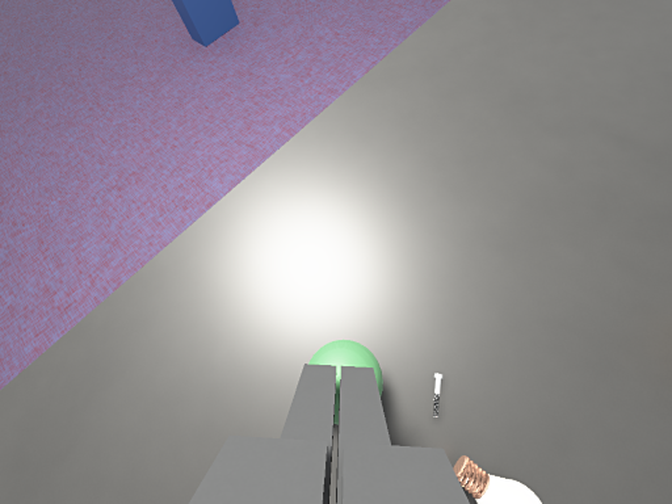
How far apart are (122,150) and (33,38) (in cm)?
135.6

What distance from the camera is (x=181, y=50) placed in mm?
1592

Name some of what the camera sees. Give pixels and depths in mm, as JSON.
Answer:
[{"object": "bolt", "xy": [437, 393], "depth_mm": 161}, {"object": "bulb", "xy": [491, 486], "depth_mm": 131}]

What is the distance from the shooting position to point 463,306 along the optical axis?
182mm

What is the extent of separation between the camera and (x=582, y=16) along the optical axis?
0.903 ft

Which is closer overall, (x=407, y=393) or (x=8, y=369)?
(x=407, y=393)

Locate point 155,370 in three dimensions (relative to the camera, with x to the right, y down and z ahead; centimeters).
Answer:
(-11.3, 7.4, 18.9)

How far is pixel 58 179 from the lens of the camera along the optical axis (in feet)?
4.273

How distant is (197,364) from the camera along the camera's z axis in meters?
0.188

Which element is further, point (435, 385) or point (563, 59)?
point (563, 59)

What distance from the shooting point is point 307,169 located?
0.241 m

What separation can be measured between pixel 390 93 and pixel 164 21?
2149 mm

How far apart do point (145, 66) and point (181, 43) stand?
227mm

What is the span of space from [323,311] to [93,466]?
0.155 metres

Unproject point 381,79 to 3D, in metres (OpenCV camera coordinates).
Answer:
(0.041, -0.156, 0.274)

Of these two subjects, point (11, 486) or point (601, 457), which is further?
point (11, 486)

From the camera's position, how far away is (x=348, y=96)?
270mm

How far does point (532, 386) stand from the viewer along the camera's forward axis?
0.160 meters
